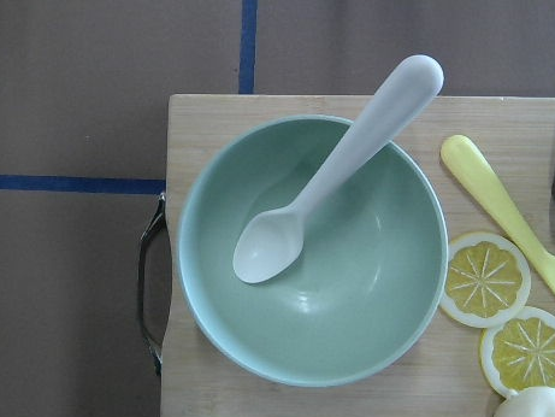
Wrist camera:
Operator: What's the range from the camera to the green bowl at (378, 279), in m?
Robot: 0.322 metres or so.
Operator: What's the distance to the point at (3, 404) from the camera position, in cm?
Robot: About 37.1 centimetres from the camera.
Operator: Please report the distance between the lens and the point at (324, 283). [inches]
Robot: Close to 13.2 inches.
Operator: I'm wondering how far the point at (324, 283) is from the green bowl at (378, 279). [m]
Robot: Best guess: 0.033 metres.
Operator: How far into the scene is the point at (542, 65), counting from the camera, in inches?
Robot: 14.4 inches, roughly.
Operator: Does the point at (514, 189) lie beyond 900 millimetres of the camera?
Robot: No
